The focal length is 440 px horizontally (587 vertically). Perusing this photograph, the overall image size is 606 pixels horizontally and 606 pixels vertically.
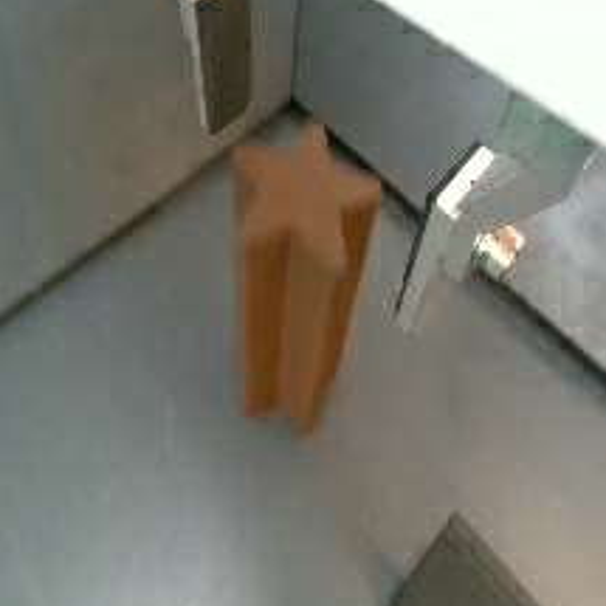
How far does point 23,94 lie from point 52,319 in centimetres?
9.0

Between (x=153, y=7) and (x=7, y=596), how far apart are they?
23.9cm

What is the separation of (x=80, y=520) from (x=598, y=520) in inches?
9.44

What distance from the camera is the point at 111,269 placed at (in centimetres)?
25.1

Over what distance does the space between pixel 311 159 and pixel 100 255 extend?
0.156m

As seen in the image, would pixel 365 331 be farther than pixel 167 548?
Yes

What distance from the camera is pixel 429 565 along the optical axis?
0.176 meters

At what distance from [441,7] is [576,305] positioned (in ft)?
0.708

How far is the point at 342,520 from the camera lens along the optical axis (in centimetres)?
20.4

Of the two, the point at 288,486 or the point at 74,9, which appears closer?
the point at 288,486

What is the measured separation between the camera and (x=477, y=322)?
26.0 centimetres

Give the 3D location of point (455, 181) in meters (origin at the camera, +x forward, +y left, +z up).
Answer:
(0.109, -0.037, 0.022)

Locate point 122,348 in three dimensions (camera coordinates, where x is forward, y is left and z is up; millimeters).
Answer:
(230, 96, -18)

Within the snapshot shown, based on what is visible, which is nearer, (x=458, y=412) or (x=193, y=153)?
(x=458, y=412)

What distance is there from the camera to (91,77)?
0.782 feet

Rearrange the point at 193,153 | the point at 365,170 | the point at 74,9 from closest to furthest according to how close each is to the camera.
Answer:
1. the point at 74,9
2. the point at 193,153
3. the point at 365,170

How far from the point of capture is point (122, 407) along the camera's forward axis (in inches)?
8.50

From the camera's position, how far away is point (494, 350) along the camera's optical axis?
253 mm

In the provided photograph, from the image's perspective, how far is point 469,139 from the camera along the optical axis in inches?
10.28

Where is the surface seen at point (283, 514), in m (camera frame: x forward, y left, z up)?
(0.202, 0.009, -0.072)

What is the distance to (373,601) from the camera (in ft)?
0.626

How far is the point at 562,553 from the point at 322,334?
0.469 feet

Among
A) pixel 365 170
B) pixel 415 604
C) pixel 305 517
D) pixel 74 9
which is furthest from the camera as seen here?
pixel 365 170
